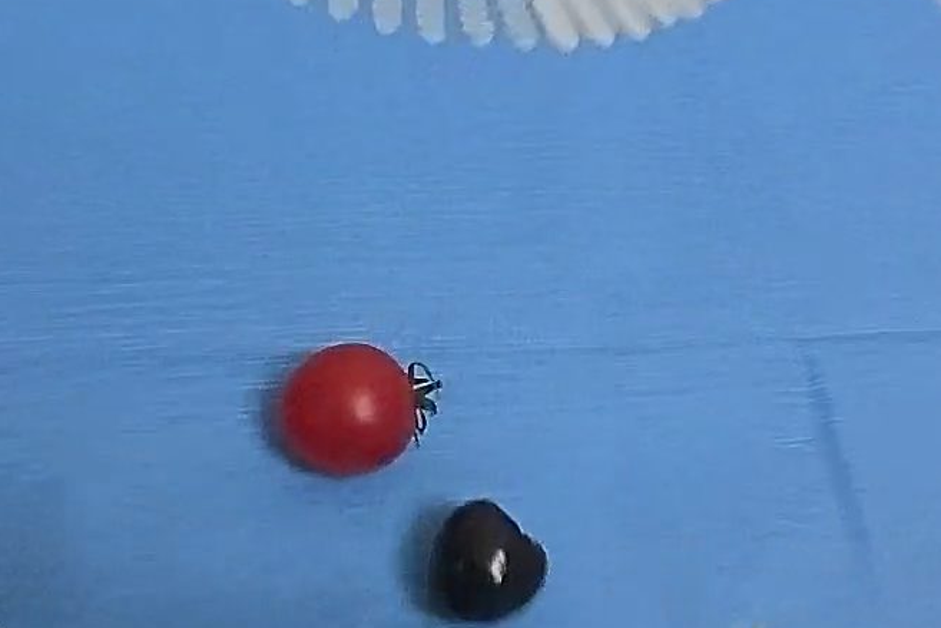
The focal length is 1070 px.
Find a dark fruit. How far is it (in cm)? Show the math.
Location: (491, 564)
Edges: (440, 529), (523, 607)
Span in the image = √((523 − 440)² + (607 − 529)²) = 114 px
Real span ≈ 2.6 cm
Distance = focal length × real span / span in the image = 1070 × 2.6 / 114 = 24.4 cm
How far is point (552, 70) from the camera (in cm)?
33.0
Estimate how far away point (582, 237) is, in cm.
30.1
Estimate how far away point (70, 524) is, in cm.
24.2
